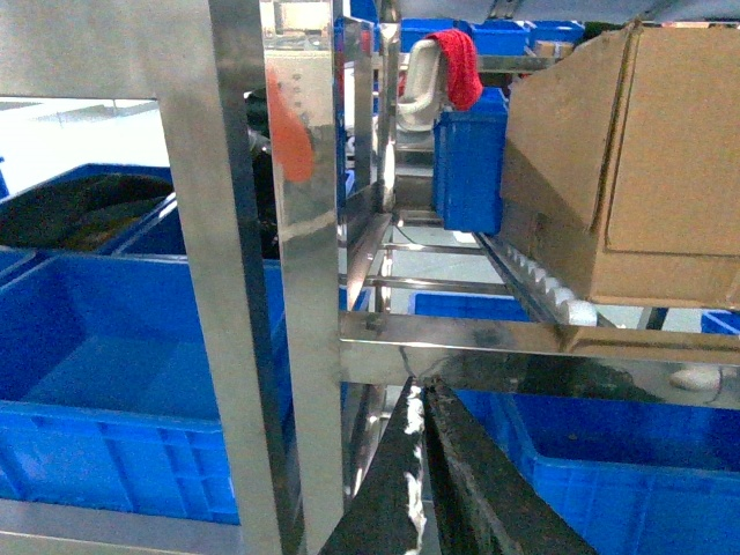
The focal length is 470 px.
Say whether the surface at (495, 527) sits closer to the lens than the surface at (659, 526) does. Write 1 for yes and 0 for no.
1

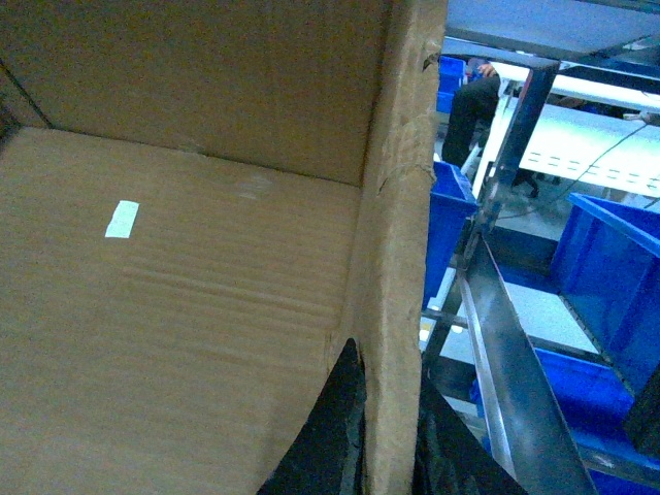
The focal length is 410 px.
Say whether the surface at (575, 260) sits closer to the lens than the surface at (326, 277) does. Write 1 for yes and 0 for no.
0

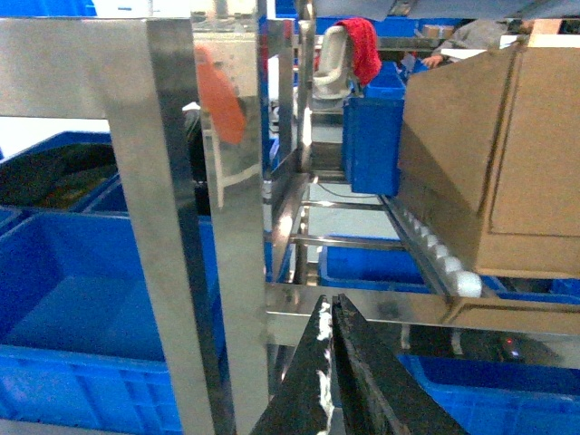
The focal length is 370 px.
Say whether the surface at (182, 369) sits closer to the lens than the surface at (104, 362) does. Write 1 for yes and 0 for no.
1

